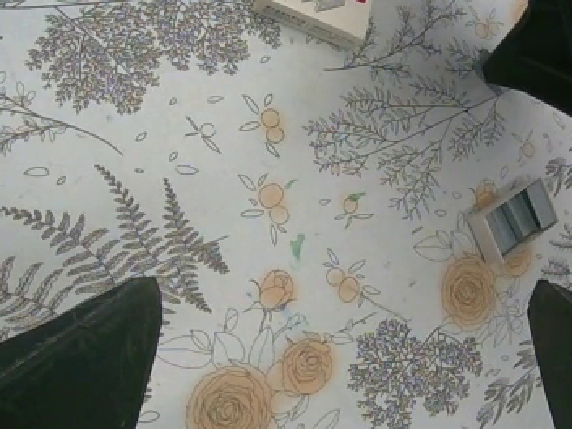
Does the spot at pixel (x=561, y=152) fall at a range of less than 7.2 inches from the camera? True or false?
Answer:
false
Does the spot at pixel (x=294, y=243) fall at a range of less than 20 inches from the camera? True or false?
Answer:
true
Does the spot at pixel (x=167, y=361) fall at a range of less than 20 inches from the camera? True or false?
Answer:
true
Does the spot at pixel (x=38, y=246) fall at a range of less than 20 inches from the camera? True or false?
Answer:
true
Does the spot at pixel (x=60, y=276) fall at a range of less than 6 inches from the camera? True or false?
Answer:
false
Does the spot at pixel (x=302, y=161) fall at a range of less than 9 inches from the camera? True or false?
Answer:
false
